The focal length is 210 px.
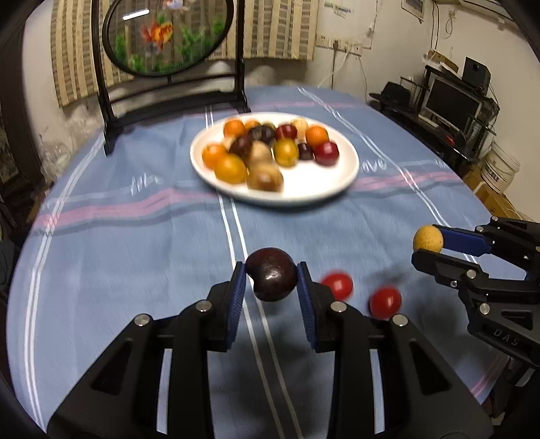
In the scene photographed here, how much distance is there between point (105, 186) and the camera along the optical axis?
0.264 m

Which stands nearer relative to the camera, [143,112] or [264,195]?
[264,195]

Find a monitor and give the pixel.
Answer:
[452,101]

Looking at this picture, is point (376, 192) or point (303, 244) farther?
point (376, 192)

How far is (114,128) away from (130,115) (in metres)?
0.051

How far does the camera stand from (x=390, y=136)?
413 millimetres

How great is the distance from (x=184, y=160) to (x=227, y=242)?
18.0cm

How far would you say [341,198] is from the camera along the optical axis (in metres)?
0.265

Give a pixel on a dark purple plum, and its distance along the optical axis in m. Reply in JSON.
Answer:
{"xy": [272, 274], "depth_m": 0.109}

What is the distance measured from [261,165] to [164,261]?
0.154 meters

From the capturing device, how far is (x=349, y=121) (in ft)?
1.459

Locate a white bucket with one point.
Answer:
[500, 169]

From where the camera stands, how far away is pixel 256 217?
0.234 meters

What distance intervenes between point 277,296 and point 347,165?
0.799ft

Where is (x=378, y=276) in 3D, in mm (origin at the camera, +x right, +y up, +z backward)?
(114, -66, -191)

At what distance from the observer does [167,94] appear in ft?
2.897

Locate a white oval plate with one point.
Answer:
(324, 184)

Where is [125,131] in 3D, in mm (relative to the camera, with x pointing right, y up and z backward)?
(-380, 218, -415)

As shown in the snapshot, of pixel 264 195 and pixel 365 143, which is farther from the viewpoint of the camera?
pixel 365 143

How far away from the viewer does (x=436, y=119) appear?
102.5 cm

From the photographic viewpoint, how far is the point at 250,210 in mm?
239
